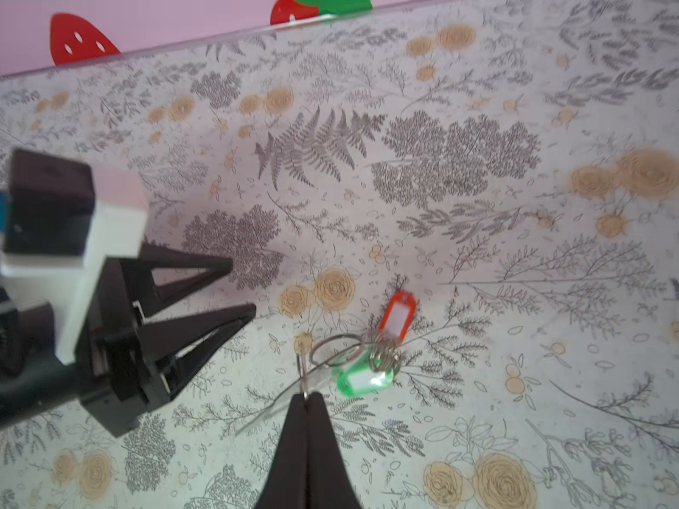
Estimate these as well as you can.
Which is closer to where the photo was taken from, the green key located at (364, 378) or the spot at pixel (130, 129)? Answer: The green key located at (364, 378).
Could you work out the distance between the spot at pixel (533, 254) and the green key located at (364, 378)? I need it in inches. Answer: 6.9 in.
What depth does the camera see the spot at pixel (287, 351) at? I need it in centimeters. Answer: 26.7 cm.
